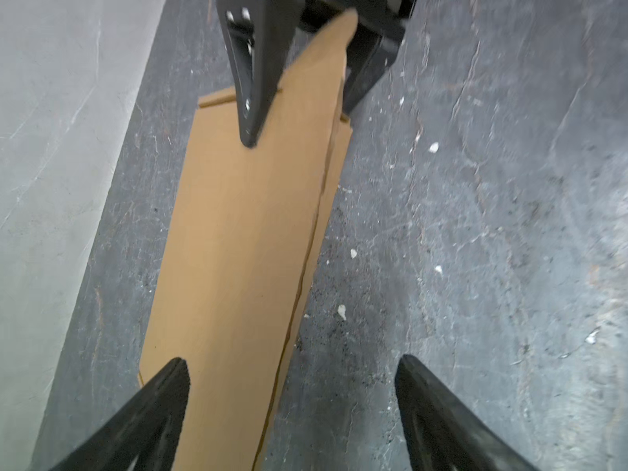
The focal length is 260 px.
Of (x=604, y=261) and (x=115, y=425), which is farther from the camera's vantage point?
(x=604, y=261)

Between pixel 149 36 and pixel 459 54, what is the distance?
0.59 metres

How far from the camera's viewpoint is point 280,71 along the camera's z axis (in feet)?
0.44

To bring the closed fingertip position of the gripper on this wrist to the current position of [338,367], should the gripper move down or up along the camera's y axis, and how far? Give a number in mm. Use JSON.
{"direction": "down", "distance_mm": 66}

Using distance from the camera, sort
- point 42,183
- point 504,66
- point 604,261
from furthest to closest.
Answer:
point 42,183
point 504,66
point 604,261

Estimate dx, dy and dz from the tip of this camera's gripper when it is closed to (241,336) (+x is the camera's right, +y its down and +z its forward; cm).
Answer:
(-3.2, 0.6, 5.0)

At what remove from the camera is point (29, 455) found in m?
0.50

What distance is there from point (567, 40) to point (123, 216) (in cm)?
59.3

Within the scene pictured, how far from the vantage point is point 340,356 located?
9.89 inches

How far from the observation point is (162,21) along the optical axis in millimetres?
480

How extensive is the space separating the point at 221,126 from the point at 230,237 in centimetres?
8.6

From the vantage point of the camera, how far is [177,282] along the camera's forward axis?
8.89 inches

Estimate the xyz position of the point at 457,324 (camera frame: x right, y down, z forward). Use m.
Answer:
(0.109, 0.063, 0.216)

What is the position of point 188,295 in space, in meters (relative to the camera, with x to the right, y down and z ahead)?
(-0.101, 0.044, 0.205)

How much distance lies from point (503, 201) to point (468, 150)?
0.153 feet

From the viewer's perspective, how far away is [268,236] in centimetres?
13.8

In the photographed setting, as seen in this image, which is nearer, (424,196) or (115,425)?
(115,425)

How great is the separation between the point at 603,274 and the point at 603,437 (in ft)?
0.30

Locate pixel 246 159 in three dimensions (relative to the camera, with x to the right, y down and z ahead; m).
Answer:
(-0.044, -0.046, 0.163)

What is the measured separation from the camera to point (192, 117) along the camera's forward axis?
396mm

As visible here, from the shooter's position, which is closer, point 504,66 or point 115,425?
point 115,425

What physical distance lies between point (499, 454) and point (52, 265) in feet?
2.20

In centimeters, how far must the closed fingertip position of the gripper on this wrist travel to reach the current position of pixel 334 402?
18.2

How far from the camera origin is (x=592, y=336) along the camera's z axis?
0.19 m

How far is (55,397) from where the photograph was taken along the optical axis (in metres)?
0.47

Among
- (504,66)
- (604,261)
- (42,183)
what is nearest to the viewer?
(604,261)

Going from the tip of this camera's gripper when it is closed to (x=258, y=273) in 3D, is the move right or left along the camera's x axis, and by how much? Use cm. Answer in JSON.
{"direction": "left", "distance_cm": 2.1}
